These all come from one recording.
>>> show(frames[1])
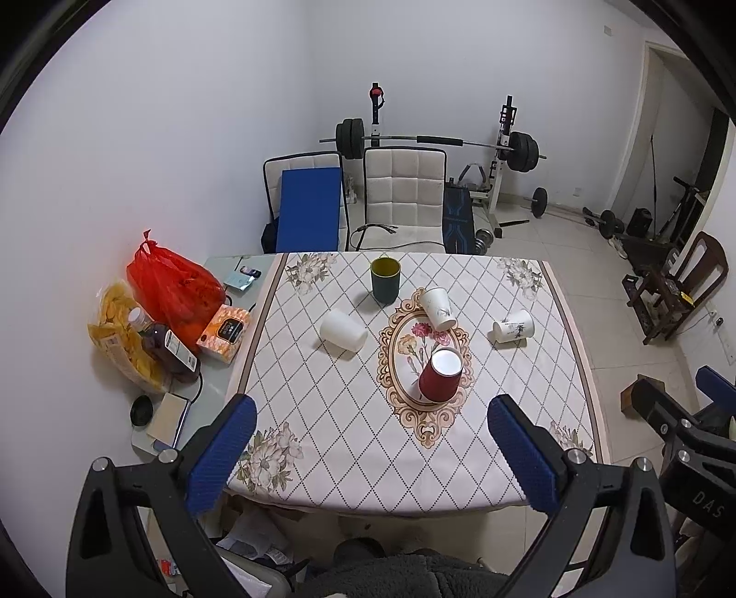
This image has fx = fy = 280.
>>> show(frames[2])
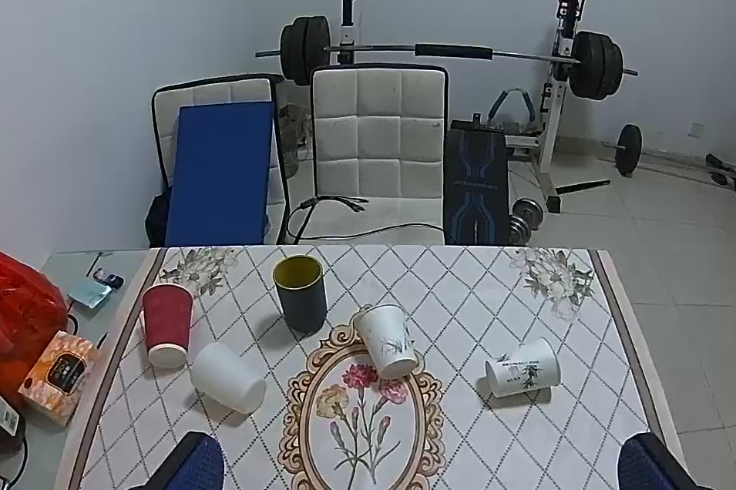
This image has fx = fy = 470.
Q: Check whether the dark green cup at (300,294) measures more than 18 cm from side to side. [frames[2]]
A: no
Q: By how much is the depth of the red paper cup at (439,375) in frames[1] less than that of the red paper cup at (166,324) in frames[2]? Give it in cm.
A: 15.1 cm
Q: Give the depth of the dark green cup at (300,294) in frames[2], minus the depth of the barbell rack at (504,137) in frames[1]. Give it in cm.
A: -107.0 cm
